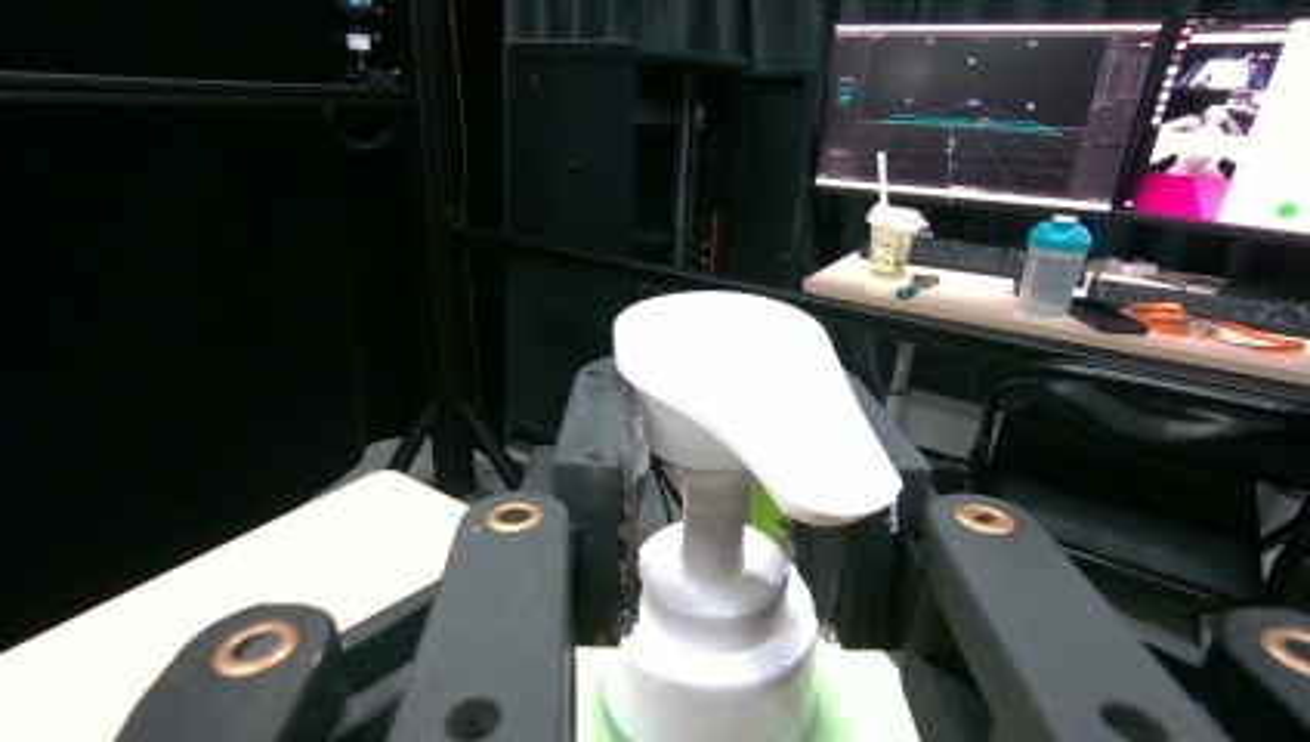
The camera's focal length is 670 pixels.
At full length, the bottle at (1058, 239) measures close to 0.156 m.
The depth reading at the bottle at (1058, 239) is 1.034 m.
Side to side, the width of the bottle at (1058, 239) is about 0.082 m.
